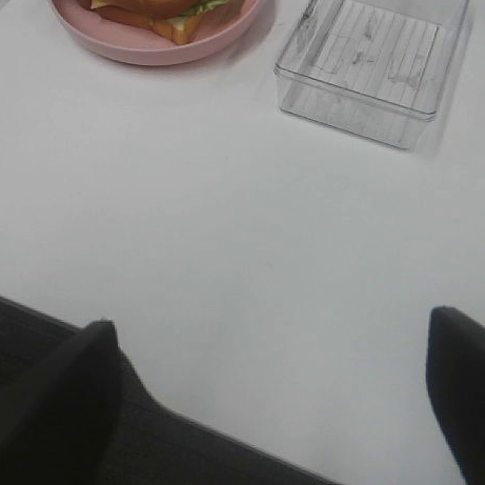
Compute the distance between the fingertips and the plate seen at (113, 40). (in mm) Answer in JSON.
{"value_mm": 434}
